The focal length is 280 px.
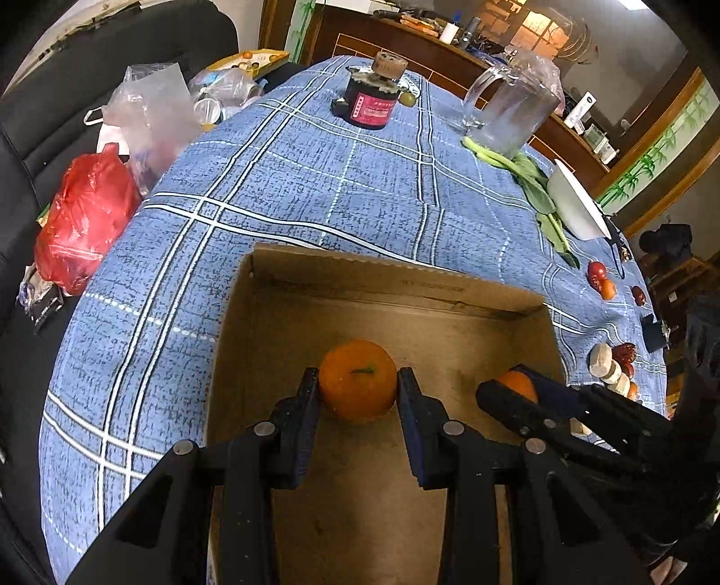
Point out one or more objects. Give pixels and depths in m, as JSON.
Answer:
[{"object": "cardboard box", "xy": [383, 288], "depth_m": 0.155}]

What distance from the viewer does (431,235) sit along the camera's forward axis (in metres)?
0.204

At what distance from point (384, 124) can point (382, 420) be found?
29.1 centimetres

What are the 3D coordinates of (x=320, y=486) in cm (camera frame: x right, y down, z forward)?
(-1.9, 9.0, 11.4)

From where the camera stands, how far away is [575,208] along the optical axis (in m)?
0.276

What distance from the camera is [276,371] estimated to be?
13.3 centimetres

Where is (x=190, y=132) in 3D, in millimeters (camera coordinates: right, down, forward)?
(-359, -364, 423)

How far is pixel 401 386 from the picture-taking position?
0.105m

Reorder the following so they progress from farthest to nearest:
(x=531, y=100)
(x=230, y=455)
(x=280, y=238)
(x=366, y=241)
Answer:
(x=531, y=100) > (x=366, y=241) > (x=280, y=238) > (x=230, y=455)

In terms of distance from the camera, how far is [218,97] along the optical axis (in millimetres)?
520

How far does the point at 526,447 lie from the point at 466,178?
0.289 meters

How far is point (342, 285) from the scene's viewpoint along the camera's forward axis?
15.1cm

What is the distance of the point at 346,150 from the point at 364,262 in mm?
153

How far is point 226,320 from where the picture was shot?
0.105 m

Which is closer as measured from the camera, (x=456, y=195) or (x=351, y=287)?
(x=351, y=287)

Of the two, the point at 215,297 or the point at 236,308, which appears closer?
the point at 236,308

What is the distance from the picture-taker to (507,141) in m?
0.295

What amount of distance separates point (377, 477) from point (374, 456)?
1.2 cm
